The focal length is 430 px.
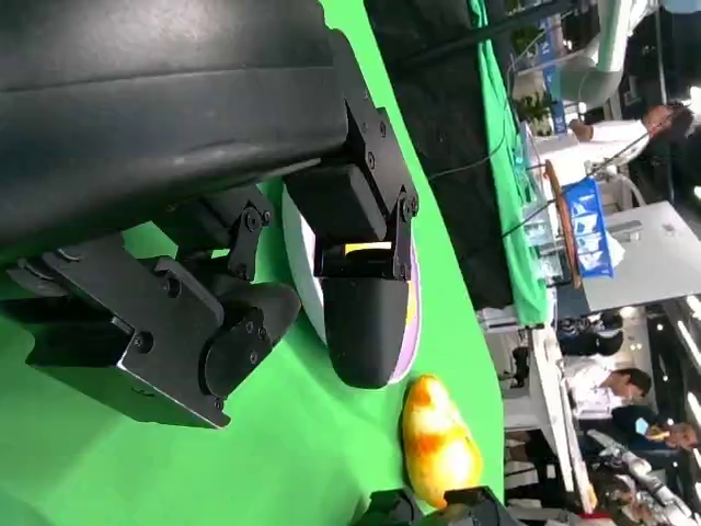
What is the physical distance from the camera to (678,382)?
156.99 inches

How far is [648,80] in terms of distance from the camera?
180.49 inches

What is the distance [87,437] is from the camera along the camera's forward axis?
0.131 meters

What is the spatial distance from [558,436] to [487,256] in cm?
66.5

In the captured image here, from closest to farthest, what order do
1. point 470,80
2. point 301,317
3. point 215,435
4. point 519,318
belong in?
1. point 215,435
2. point 301,317
3. point 470,80
4. point 519,318

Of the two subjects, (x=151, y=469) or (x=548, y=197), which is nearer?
(x=151, y=469)

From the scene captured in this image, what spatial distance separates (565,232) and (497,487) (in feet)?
2.168

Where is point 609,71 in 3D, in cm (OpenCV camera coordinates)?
(78.8, -60.3, 132.8)

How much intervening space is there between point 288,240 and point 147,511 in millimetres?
135

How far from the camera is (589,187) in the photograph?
1002 millimetres

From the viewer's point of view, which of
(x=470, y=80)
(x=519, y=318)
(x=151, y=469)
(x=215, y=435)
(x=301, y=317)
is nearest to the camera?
(x=151, y=469)

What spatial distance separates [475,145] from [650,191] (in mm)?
5071

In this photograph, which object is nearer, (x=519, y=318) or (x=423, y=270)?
(x=423, y=270)

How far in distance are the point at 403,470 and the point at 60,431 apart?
271 millimetres

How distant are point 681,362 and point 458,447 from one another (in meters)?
4.782

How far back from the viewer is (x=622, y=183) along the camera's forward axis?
4.756 m

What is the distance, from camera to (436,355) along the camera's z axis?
471 millimetres

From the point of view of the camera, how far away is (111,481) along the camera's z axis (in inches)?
5.30

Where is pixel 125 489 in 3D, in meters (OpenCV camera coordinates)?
(-0.075, 0.073, 0.138)

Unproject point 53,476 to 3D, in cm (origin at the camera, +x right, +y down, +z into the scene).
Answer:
(-8.6, 6.0, 12.0)

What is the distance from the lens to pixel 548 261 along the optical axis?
3.472ft

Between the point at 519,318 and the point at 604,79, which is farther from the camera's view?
the point at 604,79

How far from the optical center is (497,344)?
351.1 centimetres
